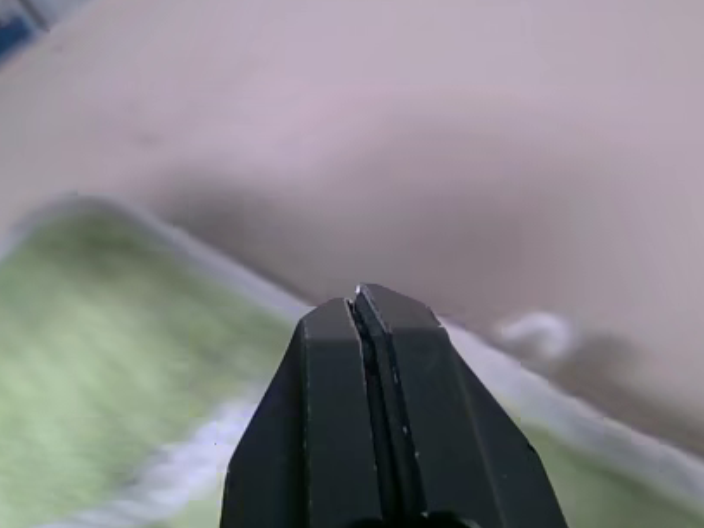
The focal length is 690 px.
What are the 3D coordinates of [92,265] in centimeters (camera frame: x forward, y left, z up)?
(27.2, 10.7, -0.1)

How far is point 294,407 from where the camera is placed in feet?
0.233

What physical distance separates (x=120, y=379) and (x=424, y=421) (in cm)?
17.8

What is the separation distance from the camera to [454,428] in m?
0.066

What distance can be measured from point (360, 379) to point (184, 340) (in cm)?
16.1

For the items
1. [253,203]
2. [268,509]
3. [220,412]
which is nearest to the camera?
[268,509]

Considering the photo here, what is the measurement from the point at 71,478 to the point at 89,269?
0.098 metres

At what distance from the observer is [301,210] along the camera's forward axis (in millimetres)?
258

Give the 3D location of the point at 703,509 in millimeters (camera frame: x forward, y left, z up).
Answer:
(131, -65, -46)

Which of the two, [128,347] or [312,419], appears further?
[128,347]

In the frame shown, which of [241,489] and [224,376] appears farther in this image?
[224,376]

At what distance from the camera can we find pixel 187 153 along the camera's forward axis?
32.7 cm

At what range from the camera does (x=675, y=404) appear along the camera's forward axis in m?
0.153

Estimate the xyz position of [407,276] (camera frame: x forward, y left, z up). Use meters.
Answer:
(0.212, -0.016, -0.004)

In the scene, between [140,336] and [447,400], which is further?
[140,336]

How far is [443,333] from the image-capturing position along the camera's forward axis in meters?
0.078

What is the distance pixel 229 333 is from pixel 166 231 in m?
0.081

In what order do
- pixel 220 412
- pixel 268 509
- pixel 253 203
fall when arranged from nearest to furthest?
pixel 268 509 → pixel 220 412 → pixel 253 203

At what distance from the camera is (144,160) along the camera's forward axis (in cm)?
34.0

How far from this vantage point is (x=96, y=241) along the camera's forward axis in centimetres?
28.2

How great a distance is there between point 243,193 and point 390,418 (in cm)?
22.2

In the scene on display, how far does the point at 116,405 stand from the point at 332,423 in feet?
0.554

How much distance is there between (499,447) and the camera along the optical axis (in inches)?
2.62
